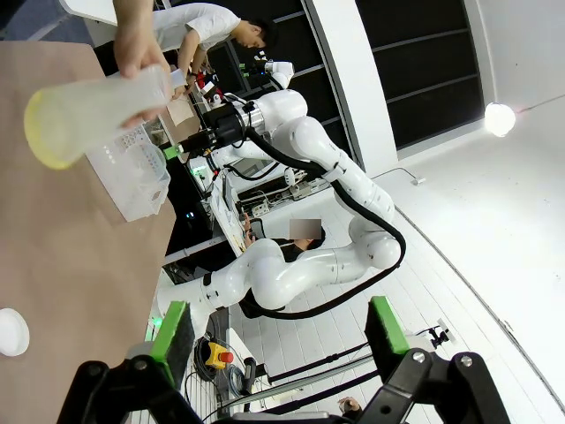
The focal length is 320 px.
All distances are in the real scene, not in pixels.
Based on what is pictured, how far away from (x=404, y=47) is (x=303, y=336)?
4.478 metres

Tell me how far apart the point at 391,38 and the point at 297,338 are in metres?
4.456

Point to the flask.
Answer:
(80, 116)

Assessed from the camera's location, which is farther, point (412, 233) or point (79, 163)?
point (412, 233)

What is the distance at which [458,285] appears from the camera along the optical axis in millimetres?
2859

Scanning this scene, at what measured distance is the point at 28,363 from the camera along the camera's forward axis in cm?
24.9

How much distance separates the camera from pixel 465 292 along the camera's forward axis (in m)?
2.760

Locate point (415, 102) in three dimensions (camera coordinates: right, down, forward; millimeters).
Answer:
(2268, -1941, 4863)

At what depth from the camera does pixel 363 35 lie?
4093 mm

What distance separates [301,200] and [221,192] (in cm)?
290.6

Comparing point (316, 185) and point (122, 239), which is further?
point (316, 185)

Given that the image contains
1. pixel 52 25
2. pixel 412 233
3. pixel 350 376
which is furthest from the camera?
pixel 412 233

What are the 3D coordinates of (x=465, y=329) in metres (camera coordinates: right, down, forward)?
(1.676, 1.016, 2.453)

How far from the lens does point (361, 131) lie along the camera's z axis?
4.821 metres

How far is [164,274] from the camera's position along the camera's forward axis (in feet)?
3.205

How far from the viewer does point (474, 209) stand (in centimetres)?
359.5

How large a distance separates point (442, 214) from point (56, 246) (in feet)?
13.675

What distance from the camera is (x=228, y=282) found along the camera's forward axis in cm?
88.2
